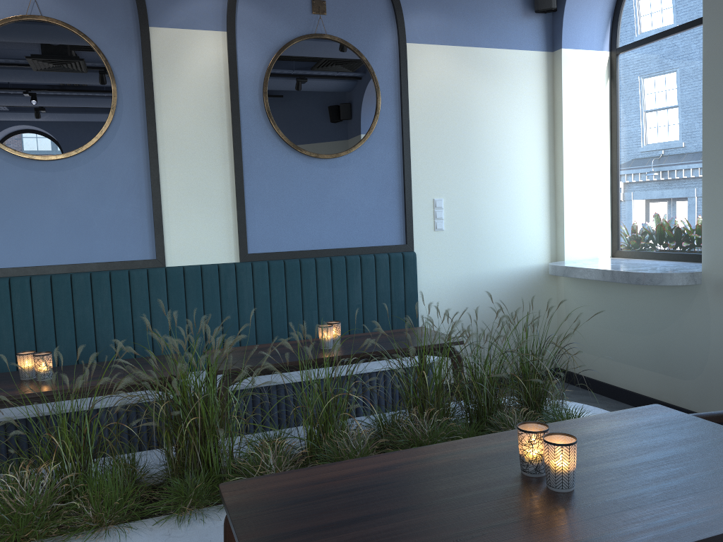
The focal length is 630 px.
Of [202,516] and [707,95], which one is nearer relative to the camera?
[202,516]

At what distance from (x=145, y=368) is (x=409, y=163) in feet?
8.24

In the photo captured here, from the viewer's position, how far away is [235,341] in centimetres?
211

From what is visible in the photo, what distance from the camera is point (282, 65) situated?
4270 mm

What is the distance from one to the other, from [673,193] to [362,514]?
4124 millimetres

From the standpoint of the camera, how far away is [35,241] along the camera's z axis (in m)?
3.83

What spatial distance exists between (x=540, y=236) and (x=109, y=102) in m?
3.35

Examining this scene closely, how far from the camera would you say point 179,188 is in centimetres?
410

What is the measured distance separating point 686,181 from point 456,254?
5.65 feet

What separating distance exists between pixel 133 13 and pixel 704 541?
13.3ft

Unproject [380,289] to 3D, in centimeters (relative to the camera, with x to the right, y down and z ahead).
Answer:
(14, 14, 455)

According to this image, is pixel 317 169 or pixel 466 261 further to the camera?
pixel 466 261

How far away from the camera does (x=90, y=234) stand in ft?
12.9

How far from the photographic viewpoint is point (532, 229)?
507cm

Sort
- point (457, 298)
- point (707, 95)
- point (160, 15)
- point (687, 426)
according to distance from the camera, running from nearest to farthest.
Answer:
1. point (687, 426)
2. point (707, 95)
3. point (160, 15)
4. point (457, 298)

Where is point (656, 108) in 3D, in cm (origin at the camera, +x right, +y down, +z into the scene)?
(222, -123, 472)

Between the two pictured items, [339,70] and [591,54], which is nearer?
[339,70]

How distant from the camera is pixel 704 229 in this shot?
12.5ft

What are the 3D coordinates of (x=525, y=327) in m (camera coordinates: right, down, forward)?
(0.67, 0.23, 2.57)

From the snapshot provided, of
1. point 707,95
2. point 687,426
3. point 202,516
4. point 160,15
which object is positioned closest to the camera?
point 687,426

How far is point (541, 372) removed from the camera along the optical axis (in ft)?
9.08

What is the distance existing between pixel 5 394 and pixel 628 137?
15.1 feet

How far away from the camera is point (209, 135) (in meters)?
4.14
